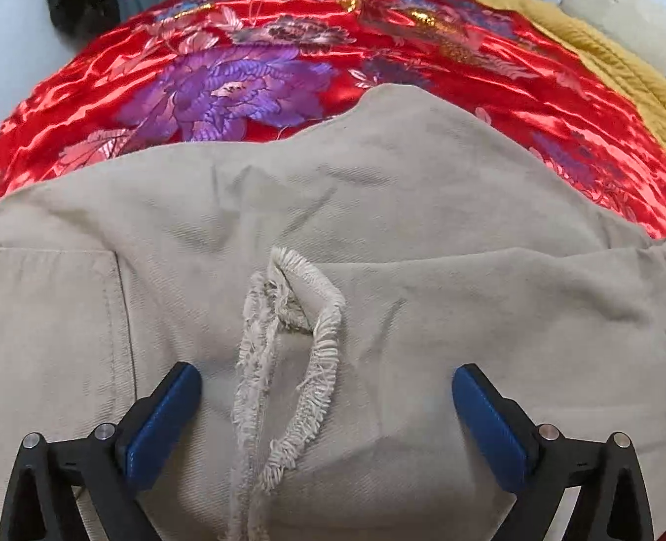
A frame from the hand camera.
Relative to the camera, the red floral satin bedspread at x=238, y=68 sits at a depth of 7.9 inches.
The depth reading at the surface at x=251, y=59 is 8.3 inches.
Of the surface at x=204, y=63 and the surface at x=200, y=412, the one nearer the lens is the surface at x=200, y=412.
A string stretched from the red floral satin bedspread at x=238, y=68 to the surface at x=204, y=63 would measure 1.6 inches.
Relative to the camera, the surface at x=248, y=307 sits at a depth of 4.0 inches.
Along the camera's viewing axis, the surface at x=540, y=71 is 12.1 inches out.
